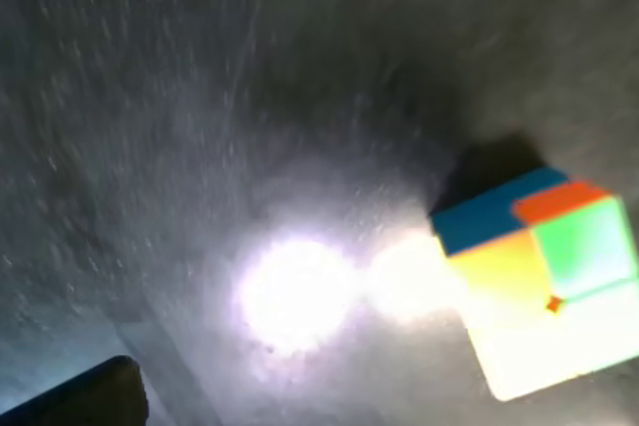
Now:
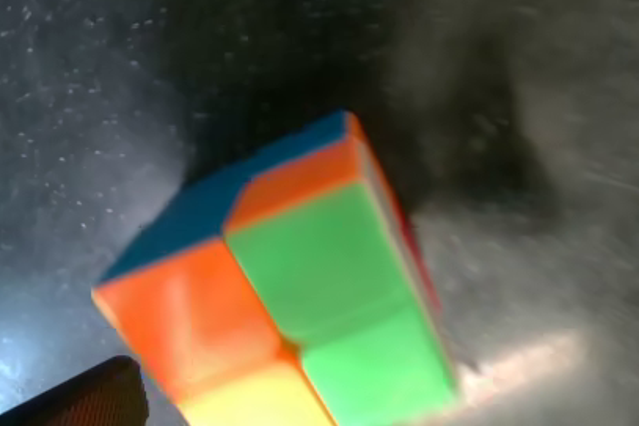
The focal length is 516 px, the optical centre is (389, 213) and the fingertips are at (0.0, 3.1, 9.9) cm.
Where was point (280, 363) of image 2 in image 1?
[547, 312]
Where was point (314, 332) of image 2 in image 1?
[573, 293]
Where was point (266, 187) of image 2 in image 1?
[541, 203]
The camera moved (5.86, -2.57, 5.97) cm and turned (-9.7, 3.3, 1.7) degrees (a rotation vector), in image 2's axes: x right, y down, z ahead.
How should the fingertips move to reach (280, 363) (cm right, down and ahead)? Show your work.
Match in image 1: (547, 312)
Lens distortion: small
Without the rotation = (547, 312) rotated by (9.7, -3.3, -1.7) degrees = (514, 218)
Parallax in x = 514 - 280 = 234 px
Pixels from centre = 514 - 389 = 125 px
Depth = (focal length · move right - pixels from centre · move ahead) / parallax = (516 · 5.86 - 125 · 5.97) / 234 = (3023.76 - 746.25) / 234 = 2277.51 / 234 = 9.7 cm
Right of the camera = (x - centre x) · depth / focal length = (280 - 389) · 9.7 / 516 = -2.0 cm
Down from the camera = (y - centre y) · depth / focal length = (363 - 213) · 9.7 / 516 = 2.8 cm
Offset = (right, down, depth) - fingertips = (-2.0, 2.8, 9.7) - (0.0, 3.1, 9.9) = (-2.0, -0.3, -0.2) cm
If I closed now, would that point be between the fingertips? maybe
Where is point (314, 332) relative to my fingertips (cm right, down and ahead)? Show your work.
Match in image 1: (573, 293)
Lens distortion: small
Without the rotation = (573, 293) rotated by (9.7, -3.3, -1.7) degrees = (539, 199)
Parallax in x = 539 - 314 = 225 px
Pixels from centre = 539 - 389 = 150 px
Depth = (focal length · move right - pixels from centre · move ahead) / parallax = (516 · 5.86 - 150 · 5.97) / 225 = (3023.76 - 895.5) / 225 = 2128.26 / 225 = 9.5 cm
Right of the camera = (x - centre x) · depth / focal length = (314 - 389) · 9.5 / 516 = -1.4 cm
Down from the camera = (y - centre y) · depth / focal length = (332 - 213) · 9.5 / 516 = 2.2 cm
Offset = (right, down, depth) - fingertips = (-1.4, 2.2, 9.5) - (0.0, 3.1, 9.9) = (-1.4, -0.9, -0.4) cm
If I closed now, would that point be between the fingertips? yes
